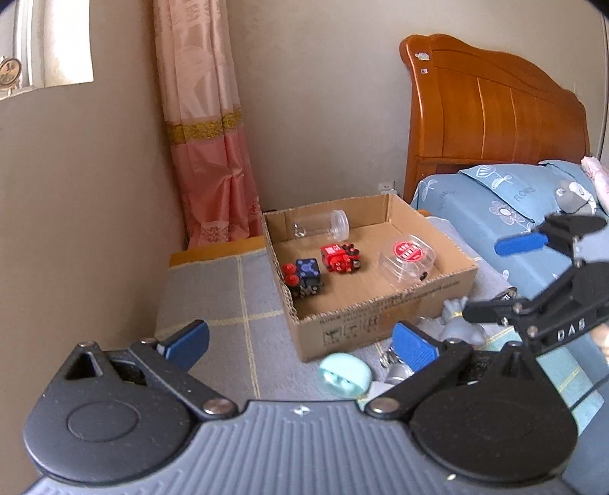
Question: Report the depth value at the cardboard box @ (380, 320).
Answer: 310 millimetres

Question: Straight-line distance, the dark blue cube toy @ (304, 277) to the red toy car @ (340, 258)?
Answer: 66 millimetres

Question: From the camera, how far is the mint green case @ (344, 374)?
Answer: 281 millimetres

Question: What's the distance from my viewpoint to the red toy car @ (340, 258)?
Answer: 405 millimetres

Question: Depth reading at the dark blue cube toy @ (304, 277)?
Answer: 373 millimetres

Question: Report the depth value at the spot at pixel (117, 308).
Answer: 365 millimetres

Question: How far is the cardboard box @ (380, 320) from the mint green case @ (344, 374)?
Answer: 75 millimetres

